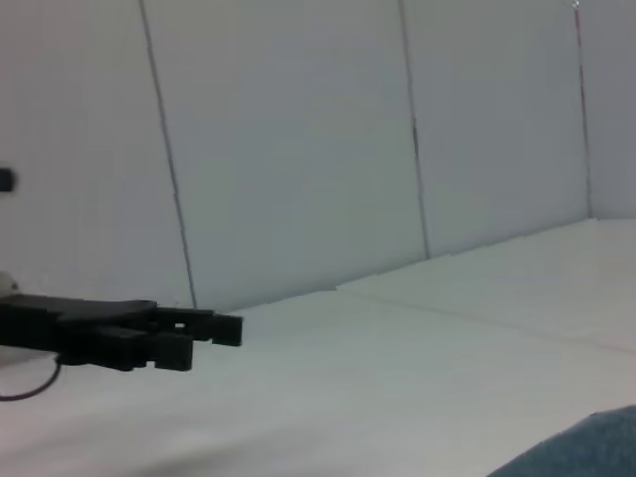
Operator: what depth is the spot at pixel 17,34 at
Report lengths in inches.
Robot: 29.7
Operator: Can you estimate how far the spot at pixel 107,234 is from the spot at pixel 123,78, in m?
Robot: 0.184
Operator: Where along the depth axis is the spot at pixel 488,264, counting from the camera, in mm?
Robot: 1017
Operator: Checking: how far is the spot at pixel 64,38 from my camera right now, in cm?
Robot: 77.7
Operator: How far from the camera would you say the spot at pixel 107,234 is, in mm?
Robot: 831
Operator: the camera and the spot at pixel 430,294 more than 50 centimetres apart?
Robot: Yes.
